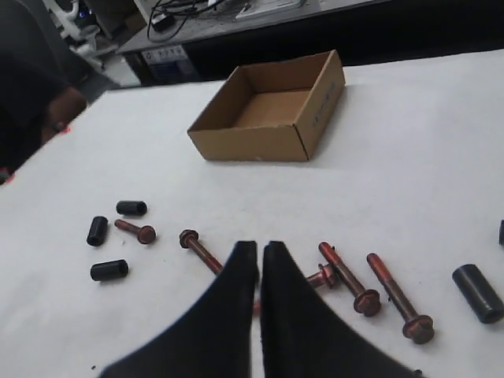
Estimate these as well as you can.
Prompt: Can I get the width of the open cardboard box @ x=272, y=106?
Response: 19 centimeters

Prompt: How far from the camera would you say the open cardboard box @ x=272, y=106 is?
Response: 53 centimeters

